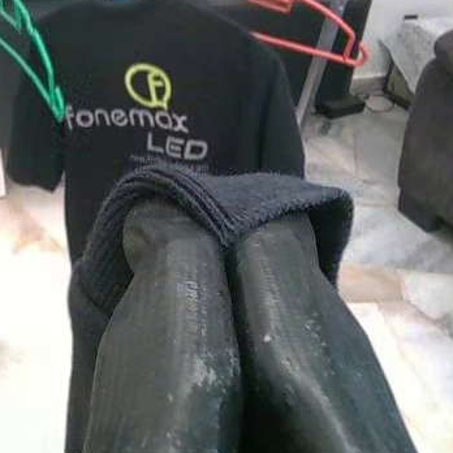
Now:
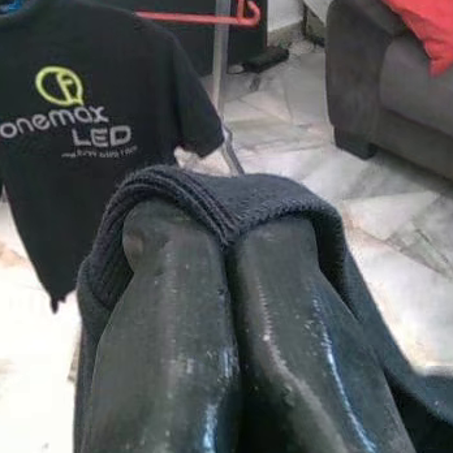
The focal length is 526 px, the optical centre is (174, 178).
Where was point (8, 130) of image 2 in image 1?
[84, 119]
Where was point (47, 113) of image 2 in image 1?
[128, 111]
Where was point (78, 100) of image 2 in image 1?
[163, 104]
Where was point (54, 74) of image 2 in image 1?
[146, 73]
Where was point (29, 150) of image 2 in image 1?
[99, 143]
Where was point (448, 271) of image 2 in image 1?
out of view
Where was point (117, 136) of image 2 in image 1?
[193, 150]
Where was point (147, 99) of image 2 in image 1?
[235, 118]
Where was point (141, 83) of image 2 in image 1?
[233, 100]
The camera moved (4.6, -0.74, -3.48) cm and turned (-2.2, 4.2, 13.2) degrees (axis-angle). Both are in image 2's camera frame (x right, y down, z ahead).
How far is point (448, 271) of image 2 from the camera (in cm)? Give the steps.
Same point in image 1: out of view, so can't triangulate
Depth by eye ~ 119.1 cm
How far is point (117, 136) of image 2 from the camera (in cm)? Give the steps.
Same point in image 1: (193, 150)
Lens distortion: small
Corrected for the turn = (193, 150) rotated by (2.2, -4.2, -13.2) degrees = (146, 131)
Parallax in x = 146 - 117 = 29 px
Pixels from centre = 146 - 174 = -28 px
Depth = (focal length * move right - pixels from centre * move ahead) / parallax = (526 * 4.6 - (-28) * (-3.48)) / 29 = (2419.6 - 97.44) / 29 = 2322.16 / 29 = 80.1 cm
